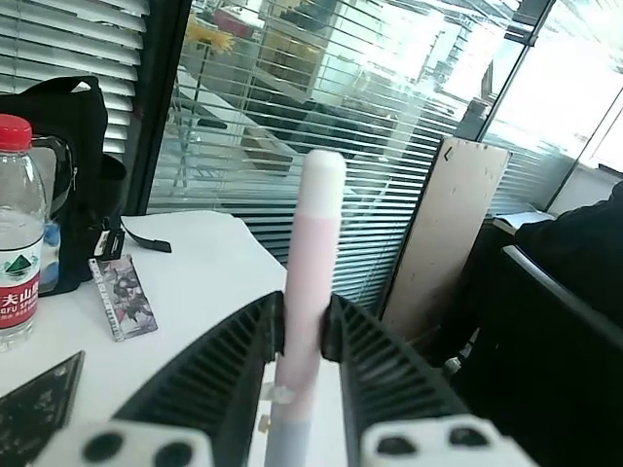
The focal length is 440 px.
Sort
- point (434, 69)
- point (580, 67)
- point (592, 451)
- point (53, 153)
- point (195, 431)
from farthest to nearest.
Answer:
point (580, 67) > point (434, 69) > point (592, 451) > point (53, 153) > point (195, 431)

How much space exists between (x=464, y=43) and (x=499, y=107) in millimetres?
264

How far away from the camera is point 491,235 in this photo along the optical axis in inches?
60.25

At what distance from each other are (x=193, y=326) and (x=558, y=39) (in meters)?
1.29

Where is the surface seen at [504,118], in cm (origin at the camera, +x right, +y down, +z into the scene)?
(54.4, -34.3, 130.4)

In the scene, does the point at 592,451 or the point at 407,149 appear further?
the point at 407,149

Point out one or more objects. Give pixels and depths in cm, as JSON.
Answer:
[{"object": "pen", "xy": [316, 234], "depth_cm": 11.5}]

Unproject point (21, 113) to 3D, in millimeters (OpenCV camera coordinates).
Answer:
(-282, -114, 414)

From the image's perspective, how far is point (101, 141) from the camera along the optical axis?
1.605 ft

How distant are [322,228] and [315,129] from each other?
0.87 m

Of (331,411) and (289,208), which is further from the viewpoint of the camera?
(289,208)

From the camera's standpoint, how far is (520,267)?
68.4 cm

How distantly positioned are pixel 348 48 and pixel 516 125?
723 mm

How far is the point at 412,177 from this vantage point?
1239 mm

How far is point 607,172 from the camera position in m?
1.71

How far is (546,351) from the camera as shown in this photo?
2.242 feet

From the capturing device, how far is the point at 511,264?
0.70 metres

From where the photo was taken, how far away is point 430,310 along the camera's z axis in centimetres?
143.9
